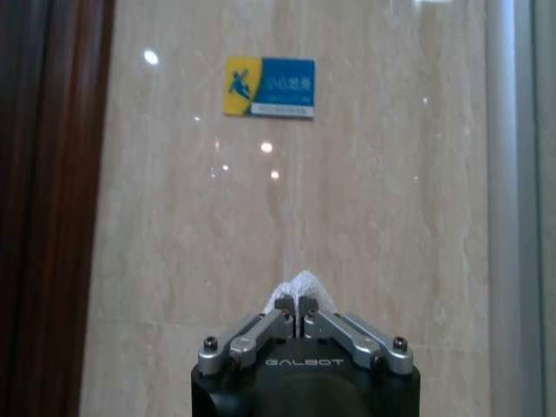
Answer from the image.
> Measure the blue wall sign located at x=269, y=86 to the spot at x=243, y=338, straight line. Tell me briefly.
Approximately 30.2cm.
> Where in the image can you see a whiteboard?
I'd need a view that shows the whiteboard, and this one doesn't.
> Estimate the distance that separates the spot at x=484, y=334 and the spot at x=49, y=334. Tell me briefly.
approx 54.3cm
> What's the distance from my viewpoint to the spot at x=77, y=257? Answer in a sentence.
Its depth is about 34.7cm.
